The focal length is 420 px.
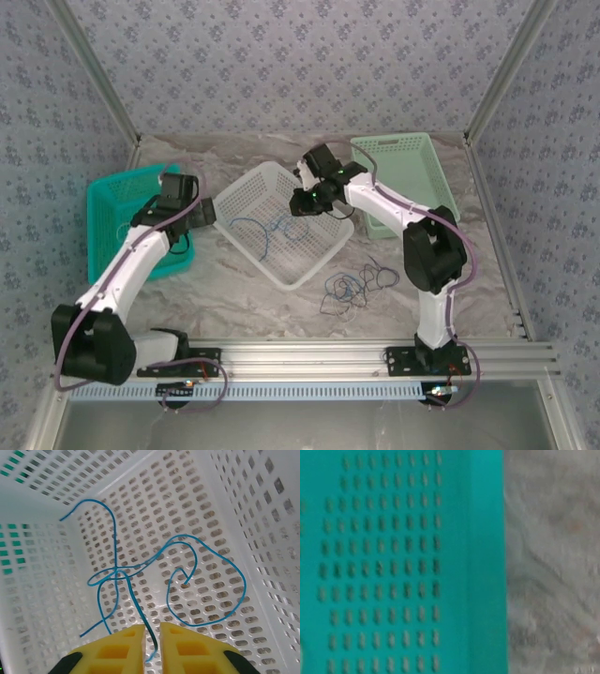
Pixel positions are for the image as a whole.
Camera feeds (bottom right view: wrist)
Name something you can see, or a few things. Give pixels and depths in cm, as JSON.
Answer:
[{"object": "teal basket", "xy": [486, 512], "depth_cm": 15.9}]

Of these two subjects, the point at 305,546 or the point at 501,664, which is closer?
the point at 501,664

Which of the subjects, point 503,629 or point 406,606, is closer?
point 503,629

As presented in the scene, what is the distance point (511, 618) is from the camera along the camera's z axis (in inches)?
9.76

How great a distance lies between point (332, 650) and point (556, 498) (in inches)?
6.58

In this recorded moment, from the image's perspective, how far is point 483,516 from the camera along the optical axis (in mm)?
159

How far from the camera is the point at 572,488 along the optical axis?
0.882ft

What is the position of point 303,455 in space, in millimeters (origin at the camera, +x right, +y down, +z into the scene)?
(-97, -71, 315)

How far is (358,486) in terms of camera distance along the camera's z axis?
301 millimetres

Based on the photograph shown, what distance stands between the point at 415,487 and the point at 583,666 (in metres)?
0.156

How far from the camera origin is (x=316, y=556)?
28.6 cm

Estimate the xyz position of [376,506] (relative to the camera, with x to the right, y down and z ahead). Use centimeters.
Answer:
(-4.6, -3.5, 28.9)

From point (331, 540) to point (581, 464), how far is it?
0.553 feet

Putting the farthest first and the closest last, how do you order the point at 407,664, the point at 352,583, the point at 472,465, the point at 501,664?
the point at 352,583 > the point at 407,664 > the point at 472,465 > the point at 501,664

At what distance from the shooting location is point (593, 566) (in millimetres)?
248

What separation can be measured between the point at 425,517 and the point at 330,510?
66 millimetres

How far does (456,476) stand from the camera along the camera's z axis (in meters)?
0.286

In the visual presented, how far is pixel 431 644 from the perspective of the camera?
9.86 inches
